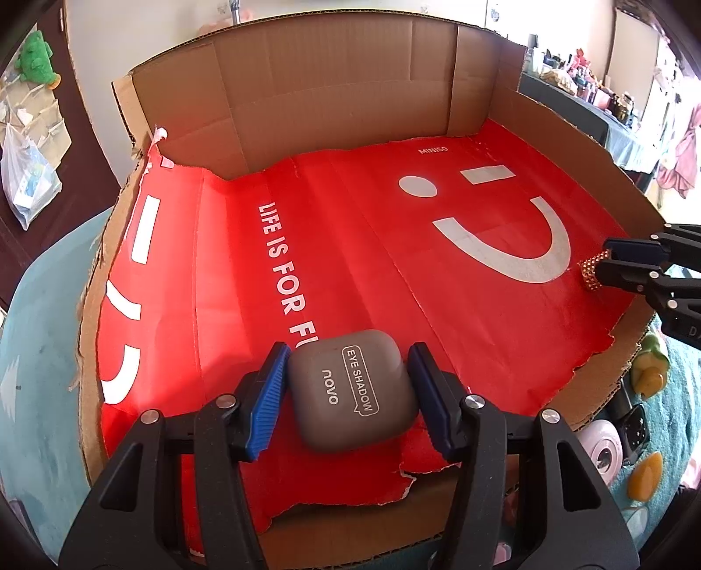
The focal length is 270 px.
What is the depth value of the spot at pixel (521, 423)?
About 0.063m.
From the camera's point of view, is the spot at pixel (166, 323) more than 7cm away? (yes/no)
Yes
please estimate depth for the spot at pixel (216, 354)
Somewhere near 0.115m.
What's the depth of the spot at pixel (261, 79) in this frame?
Somewhere near 0.158m.
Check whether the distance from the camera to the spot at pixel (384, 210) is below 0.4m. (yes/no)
Yes
